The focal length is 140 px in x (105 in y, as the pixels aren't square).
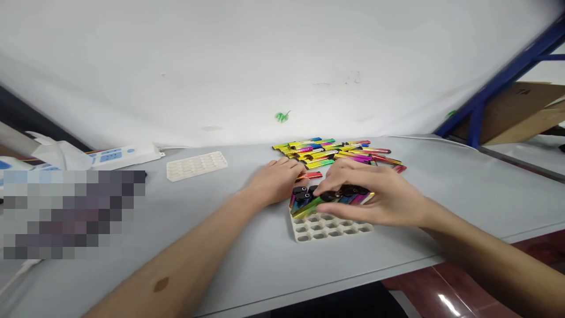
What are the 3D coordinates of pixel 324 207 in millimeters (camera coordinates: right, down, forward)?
(39, 63, 140)

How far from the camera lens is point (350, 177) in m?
0.134

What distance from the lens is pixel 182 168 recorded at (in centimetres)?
31.3

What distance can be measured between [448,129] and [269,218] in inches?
30.21

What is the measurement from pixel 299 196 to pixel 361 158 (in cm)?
25.7

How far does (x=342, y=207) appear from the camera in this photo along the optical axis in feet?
0.454

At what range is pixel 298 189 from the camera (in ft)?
0.629

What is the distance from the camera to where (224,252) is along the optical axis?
162 millimetres

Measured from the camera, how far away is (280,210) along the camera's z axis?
241 mm

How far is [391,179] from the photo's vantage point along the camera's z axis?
0.129 meters

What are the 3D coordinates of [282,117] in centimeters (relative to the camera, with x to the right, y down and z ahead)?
(-0.9, -15.3, 38.8)

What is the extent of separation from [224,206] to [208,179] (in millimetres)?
126

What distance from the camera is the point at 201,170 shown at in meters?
0.312

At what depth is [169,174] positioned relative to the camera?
0.292 metres

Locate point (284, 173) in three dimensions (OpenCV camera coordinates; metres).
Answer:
(-0.001, 0.031, 0.242)
